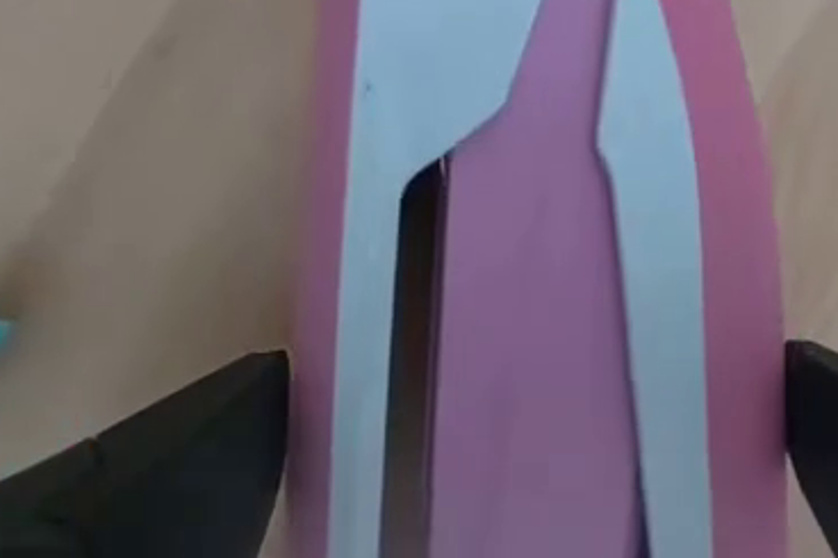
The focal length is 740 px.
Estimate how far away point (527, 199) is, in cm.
9.2
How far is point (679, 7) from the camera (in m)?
0.09
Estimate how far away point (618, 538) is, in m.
0.10
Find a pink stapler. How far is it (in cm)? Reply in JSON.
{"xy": [533, 62], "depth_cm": 9.0}
